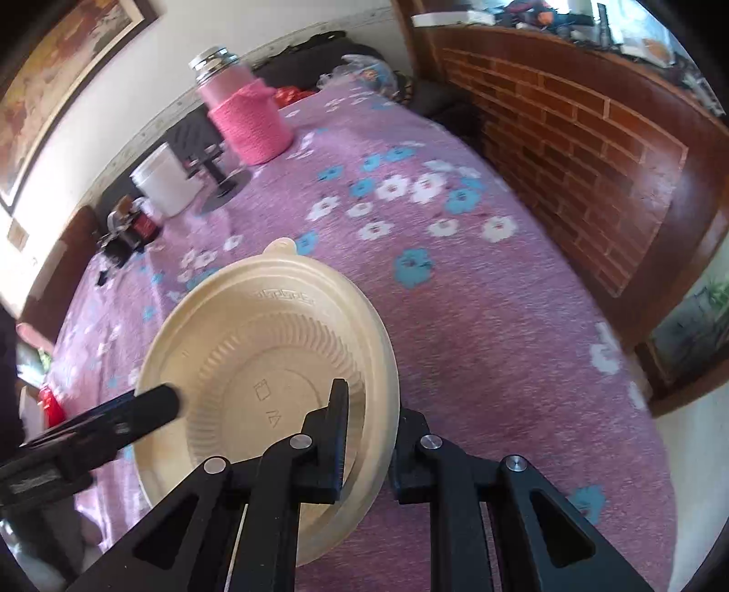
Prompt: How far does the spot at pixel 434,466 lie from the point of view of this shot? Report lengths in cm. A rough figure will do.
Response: 7

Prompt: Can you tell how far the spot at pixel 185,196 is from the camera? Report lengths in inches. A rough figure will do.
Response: 14

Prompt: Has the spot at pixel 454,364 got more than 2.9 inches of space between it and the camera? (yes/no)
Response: Yes.

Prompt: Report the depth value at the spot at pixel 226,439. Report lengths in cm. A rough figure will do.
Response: 14

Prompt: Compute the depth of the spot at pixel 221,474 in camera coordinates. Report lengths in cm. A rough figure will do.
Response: 6

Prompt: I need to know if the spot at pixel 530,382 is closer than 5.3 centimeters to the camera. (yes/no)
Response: No.

